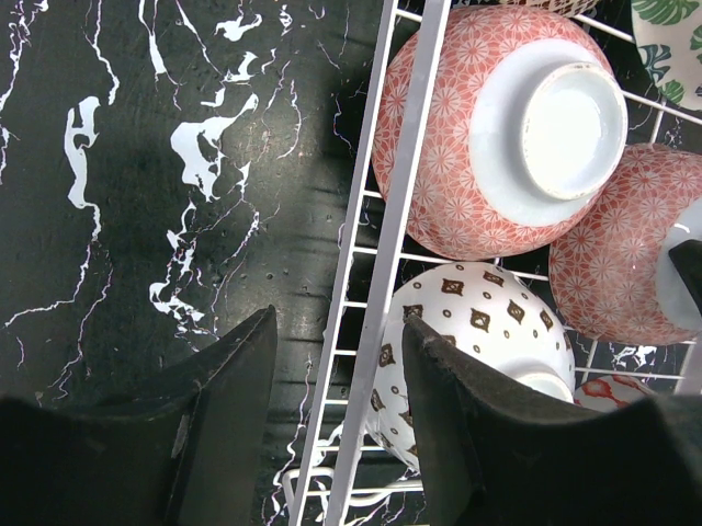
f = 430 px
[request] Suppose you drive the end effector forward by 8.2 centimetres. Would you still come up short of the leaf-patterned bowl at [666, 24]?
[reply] yep
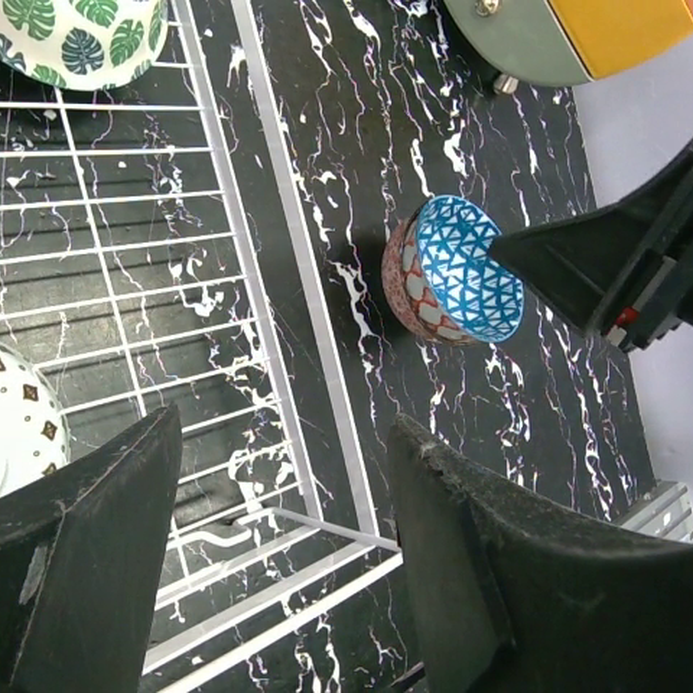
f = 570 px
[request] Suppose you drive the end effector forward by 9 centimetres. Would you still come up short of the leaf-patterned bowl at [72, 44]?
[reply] yep
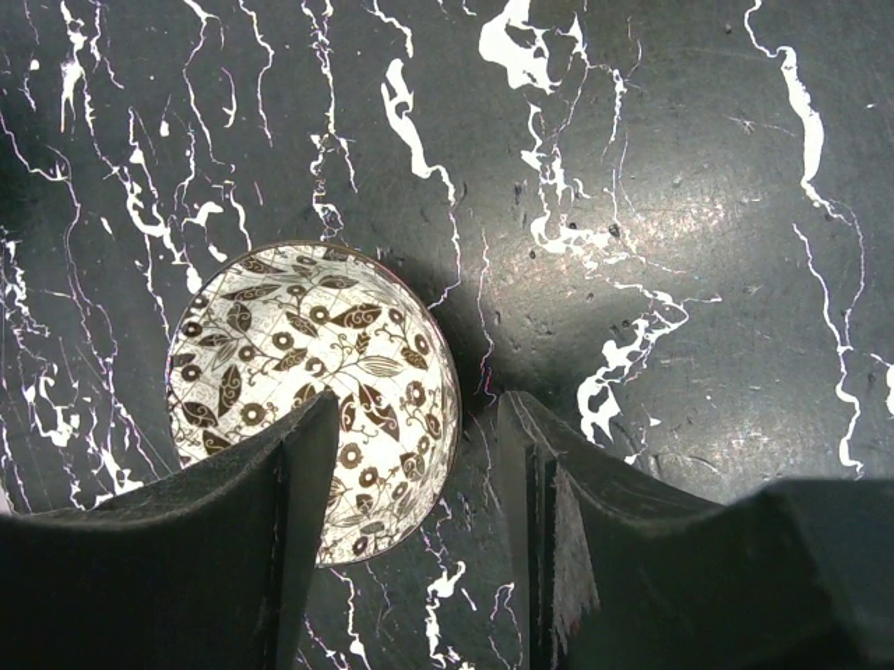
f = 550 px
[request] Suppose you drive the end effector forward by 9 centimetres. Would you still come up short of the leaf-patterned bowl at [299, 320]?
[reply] nope
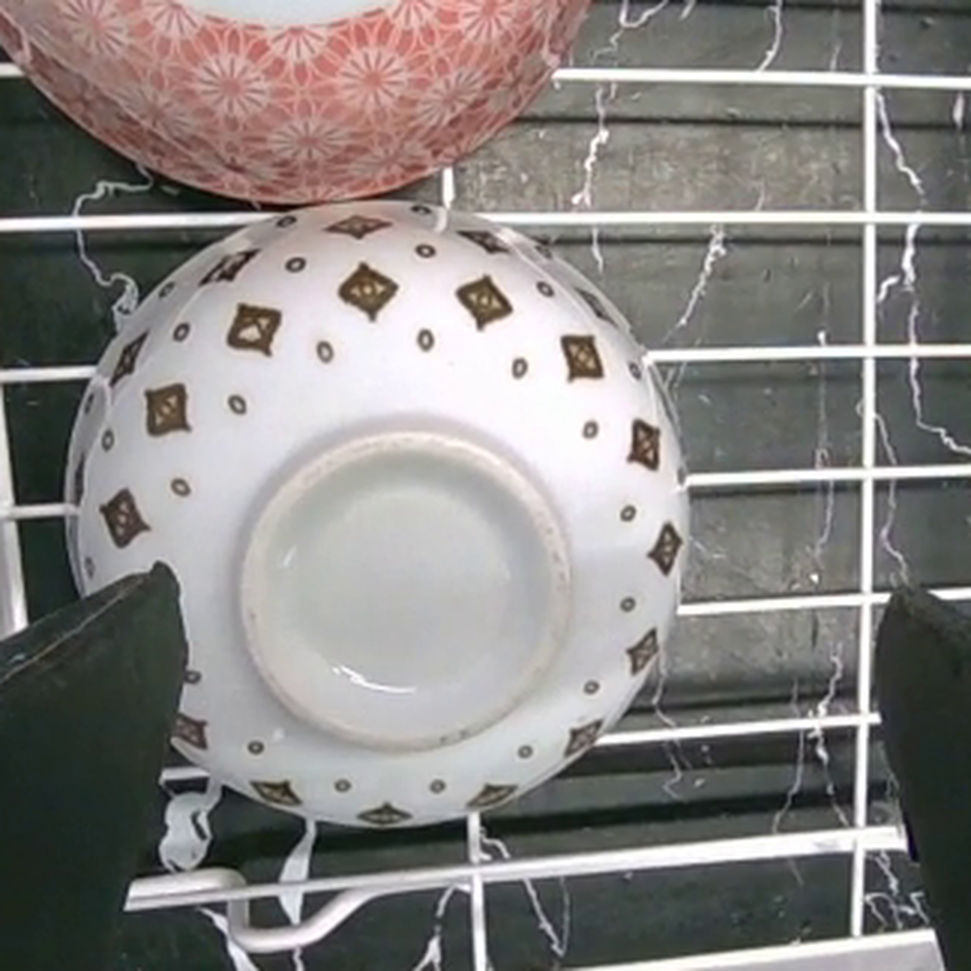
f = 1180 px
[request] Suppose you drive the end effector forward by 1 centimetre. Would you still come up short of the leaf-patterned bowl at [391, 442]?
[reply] yep
